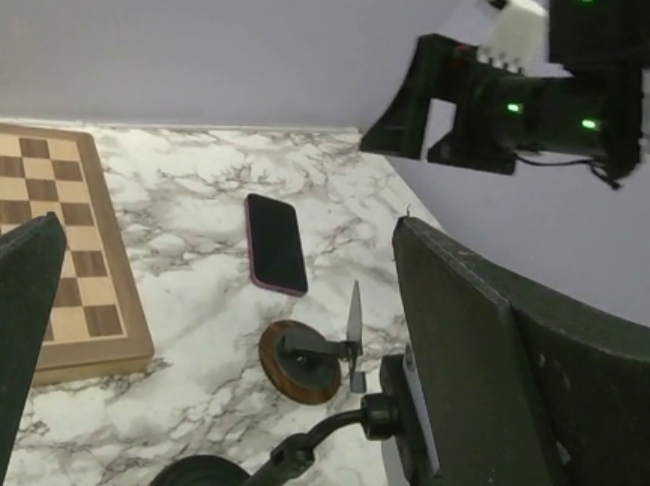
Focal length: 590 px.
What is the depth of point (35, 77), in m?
0.665
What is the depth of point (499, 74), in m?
0.471
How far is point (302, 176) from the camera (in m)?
0.867
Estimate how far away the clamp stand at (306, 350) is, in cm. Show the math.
True span ≈ 10.1 cm
Edge pixels: (262, 362), (361, 337)
Span in the image = √((361 − 262)² + (362 − 337)²) = 102 px
Depth = focal length × true span / span in the image = 590 × 10.1 / 102 = 58.4 cm
